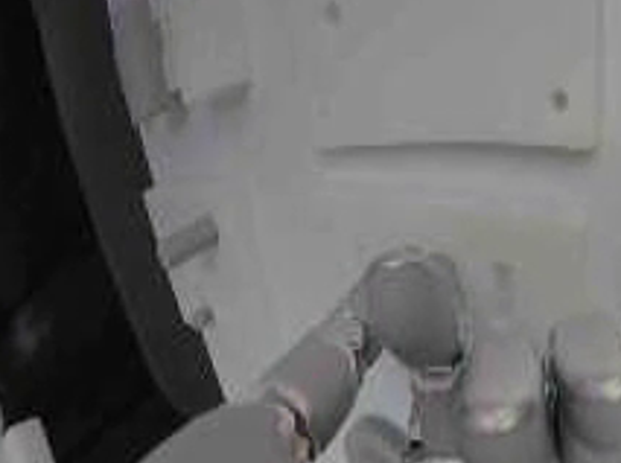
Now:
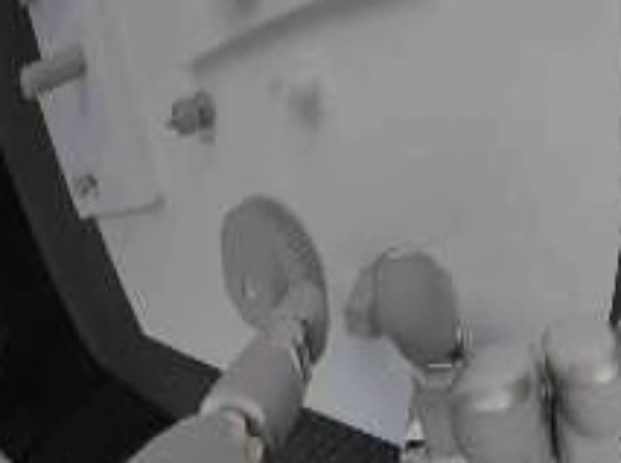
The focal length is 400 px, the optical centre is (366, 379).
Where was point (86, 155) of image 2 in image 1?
[208, 299]
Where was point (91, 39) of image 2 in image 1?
[223, 215]
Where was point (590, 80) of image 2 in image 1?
out of view
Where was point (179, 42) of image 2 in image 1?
[327, 281]
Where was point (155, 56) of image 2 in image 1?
[297, 269]
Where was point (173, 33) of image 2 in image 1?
[321, 268]
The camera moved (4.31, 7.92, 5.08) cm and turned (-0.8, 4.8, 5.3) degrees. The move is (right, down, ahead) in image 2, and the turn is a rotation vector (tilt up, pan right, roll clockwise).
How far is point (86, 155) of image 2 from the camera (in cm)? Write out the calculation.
In image 1: (208, 299)
Lens distortion: too large to triangulate
Depth ≈ 21.7 cm
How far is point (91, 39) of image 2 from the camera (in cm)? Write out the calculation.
In image 1: (223, 215)
Lens distortion: too large to triangulate
Depth ≈ 15.7 cm
